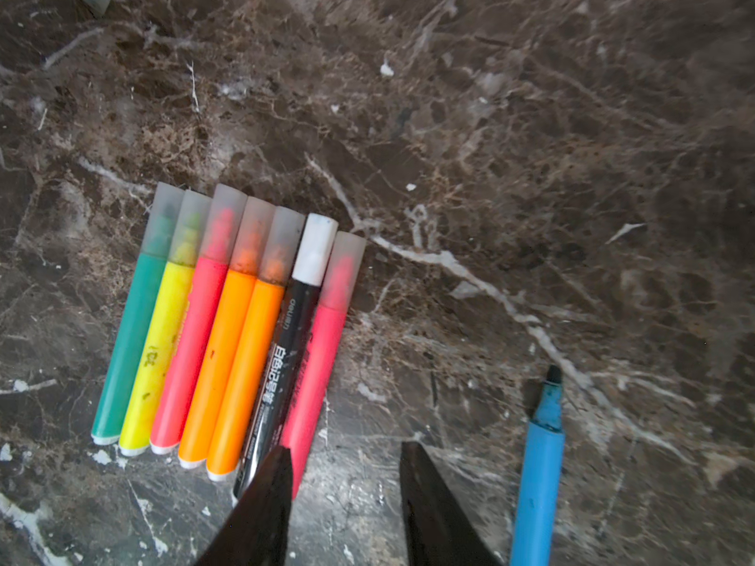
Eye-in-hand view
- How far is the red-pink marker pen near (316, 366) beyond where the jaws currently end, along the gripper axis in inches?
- approximately 2.4 inches
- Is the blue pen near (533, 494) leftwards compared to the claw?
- no
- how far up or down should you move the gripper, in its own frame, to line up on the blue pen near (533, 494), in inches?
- 2.3 inches down
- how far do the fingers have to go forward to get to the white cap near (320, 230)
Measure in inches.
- approximately 3.3 inches
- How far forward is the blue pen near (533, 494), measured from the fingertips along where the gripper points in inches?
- approximately 1.1 inches
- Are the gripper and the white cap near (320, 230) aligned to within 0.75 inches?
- no
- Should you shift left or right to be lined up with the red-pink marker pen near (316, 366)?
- left
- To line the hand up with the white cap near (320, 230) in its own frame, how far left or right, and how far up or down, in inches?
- 0.5 inches to the left; 1.6 inches up
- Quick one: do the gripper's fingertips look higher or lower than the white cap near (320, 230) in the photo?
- lower
